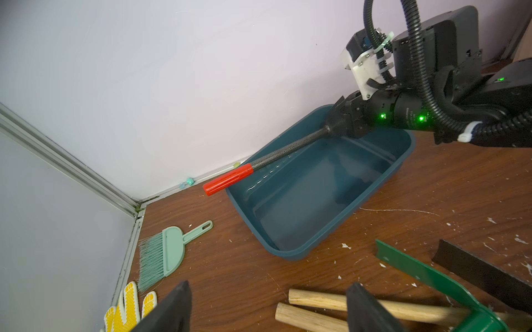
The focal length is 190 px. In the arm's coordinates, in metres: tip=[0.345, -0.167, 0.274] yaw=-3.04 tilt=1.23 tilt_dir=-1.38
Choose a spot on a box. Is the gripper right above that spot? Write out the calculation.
Box: at (291, 254)
Going straight down, the gripper lands: below the image
Error right in the image ≈ -0.006 m
Error up in the image ≈ 0.088 m
Image right, in the arm's axes = (cos(yaw), sin(yaw)) = (cos(-3.04), sin(-3.04)) = (-0.995, -0.101)
Image up, in the arm's axes = (-sin(yaw), cos(yaw)) = (0.101, -0.995)
Move = error right * image right + error up * image up = -0.006 * (-0.995, -0.101) + 0.088 * (0.101, -0.995) = (0.015, -0.087) m
Goal = tip + move = (0.345, -0.167) + (0.015, -0.087) = (0.360, -0.254) m
Distance to move = sqrt(0.015^2 + (-0.087)^2) = 0.088 m
Lined up (within 0.02 m)? 0.088 >= 0.02, so no
